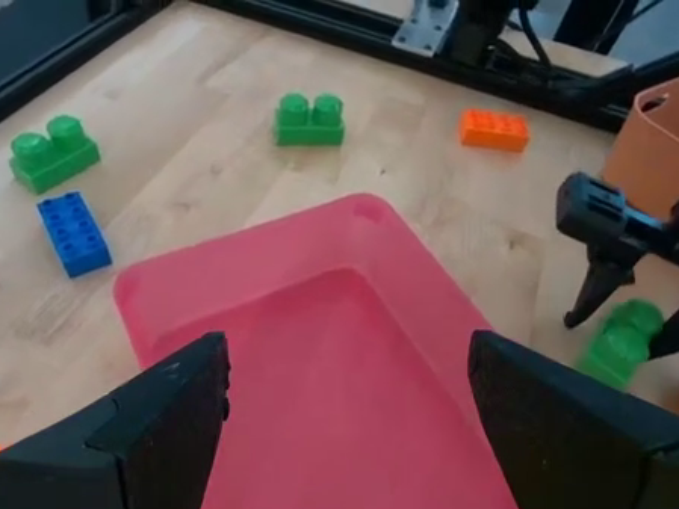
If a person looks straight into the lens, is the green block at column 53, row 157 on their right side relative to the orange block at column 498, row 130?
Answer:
yes
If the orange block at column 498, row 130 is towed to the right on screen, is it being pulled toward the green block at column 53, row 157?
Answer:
no
